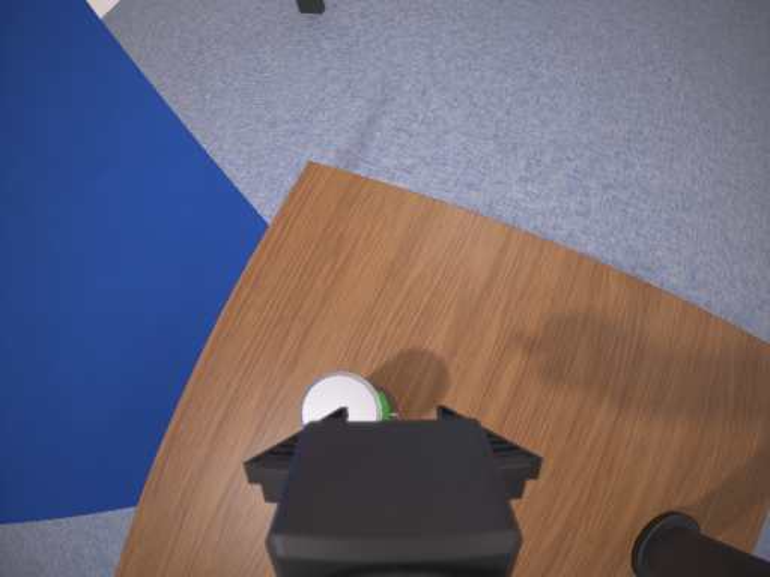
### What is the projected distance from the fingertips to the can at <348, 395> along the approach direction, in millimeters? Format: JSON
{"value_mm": 117}

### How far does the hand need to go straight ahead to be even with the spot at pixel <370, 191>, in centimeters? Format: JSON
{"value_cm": 35.7}

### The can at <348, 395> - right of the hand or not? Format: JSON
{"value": false}

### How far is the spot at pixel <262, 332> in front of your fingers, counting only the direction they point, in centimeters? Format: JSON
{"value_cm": 27.6}

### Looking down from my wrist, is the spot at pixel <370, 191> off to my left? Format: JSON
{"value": true}

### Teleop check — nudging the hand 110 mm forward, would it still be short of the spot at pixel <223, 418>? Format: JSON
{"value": true}

